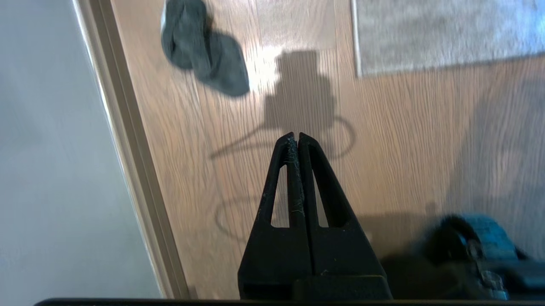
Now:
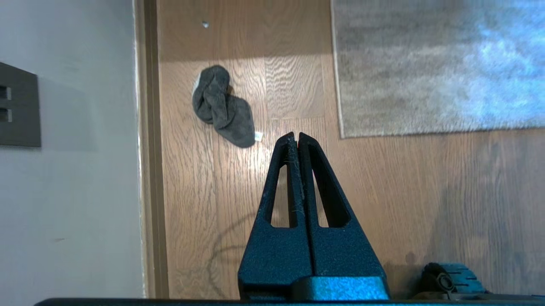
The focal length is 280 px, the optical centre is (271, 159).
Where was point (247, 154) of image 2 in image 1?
[241, 105]
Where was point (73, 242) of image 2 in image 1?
[45, 257]
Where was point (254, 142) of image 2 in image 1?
[249, 88]
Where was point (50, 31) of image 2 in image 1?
out of view
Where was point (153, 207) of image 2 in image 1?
[142, 177]
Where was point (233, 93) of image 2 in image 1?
[215, 26]
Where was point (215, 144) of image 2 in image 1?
[202, 96]
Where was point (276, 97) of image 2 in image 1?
[272, 25]
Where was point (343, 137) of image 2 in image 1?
[360, 76]
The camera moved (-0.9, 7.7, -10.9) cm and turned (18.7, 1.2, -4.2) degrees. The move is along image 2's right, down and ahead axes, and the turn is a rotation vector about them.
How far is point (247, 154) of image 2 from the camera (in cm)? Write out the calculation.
Same point in image 1: (241, 105)
Lens distortion: small
Corrected for the turn = (241, 105) rotated by (-18.7, -1.2, 4.2) degrees = (236, 195)
Shift in y = 195 - 154 = 41 px
Pixels from centre = 195 - 159 = 36 px
Depth = (focal length * move down - pixels from centre * move ahead) / shift = (280 * 7.7 - 36 * (-10.9)) / 41 = (2156 - (-392.4)) / 41 = 2548.4 / 41 = 62.2 cm
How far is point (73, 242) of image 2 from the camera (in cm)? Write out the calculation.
Same point in image 1: (45, 257)
Lens distortion: small
Corrected for the turn = (45, 257) rotated by (-18.7, -1.2, 4.2) degrees = (-20, 358)
Shift in y = 358 - 242 = 116 px
Pixels from centre = 358 - 159 = 199 px
Depth = (focal length * move down - pixels from centre * move ahead) / shift = (280 * 7.7 - 199 * (-10.9)) / 116 = (2156 - (-2169.1)) / 116 = 4325.1 / 116 = 37.3 cm
